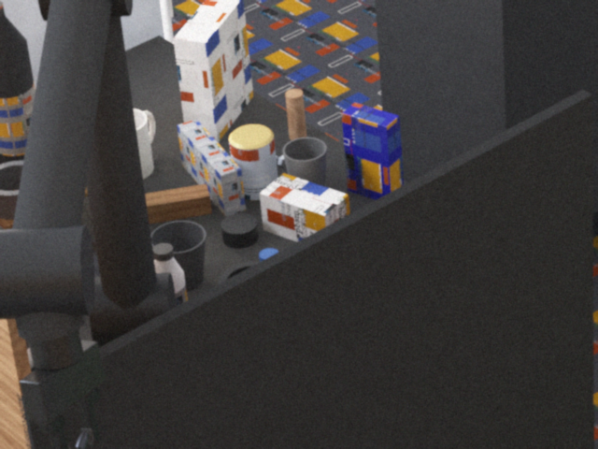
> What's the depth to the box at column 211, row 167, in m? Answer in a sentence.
The range from the camera to the box at column 211, row 167 is 3.75 m.
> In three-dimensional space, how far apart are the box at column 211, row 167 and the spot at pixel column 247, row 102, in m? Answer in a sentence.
The Euclidean distance from the box at column 211, row 167 to the spot at pixel column 247, row 102 measures 0.33 m.
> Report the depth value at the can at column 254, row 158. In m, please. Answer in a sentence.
The distance from the camera to the can at column 254, row 158 is 3.74 m.
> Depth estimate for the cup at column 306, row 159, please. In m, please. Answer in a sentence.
The cup at column 306, row 159 has a depth from the camera of 3.77 m.
